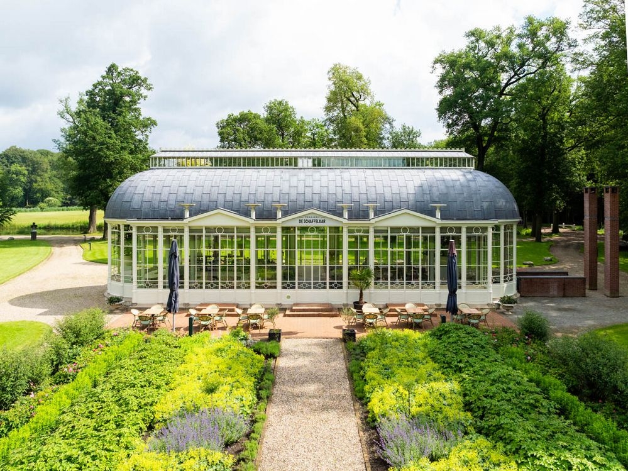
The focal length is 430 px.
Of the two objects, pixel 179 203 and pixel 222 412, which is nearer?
pixel 222 412

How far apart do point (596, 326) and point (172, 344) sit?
18.3 meters

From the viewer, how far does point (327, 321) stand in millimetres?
20203

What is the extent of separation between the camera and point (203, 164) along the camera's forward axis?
25958 mm

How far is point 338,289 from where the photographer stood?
73.7 ft

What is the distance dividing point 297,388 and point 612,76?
31.3 meters

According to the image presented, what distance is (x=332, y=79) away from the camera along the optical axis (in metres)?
54.6

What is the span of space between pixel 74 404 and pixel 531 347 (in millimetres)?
14188

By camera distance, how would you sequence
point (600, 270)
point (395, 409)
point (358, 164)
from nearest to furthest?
point (395, 409)
point (358, 164)
point (600, 270)

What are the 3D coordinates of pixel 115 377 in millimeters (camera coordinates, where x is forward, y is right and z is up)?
(11871, -5483, -3933)

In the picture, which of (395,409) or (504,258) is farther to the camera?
(504,258)

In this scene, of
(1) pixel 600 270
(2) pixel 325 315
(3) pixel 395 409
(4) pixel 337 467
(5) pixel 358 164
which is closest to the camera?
(4) pixel 337 467

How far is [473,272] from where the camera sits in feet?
74.6

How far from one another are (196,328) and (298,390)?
309 inches

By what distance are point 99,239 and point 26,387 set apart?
43028mm

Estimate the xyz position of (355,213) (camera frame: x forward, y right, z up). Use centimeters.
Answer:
(2280, 221, 117)

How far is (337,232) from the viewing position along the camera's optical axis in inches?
892

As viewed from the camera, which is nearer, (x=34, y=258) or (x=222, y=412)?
(x=222, y=412)

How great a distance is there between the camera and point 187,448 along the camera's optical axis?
8.84m

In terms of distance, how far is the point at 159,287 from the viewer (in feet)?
73.0

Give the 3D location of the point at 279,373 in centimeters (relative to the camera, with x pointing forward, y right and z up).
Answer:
(1397, -113, -449)

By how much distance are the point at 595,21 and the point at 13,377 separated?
41.2m

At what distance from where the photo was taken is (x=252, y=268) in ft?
73.5
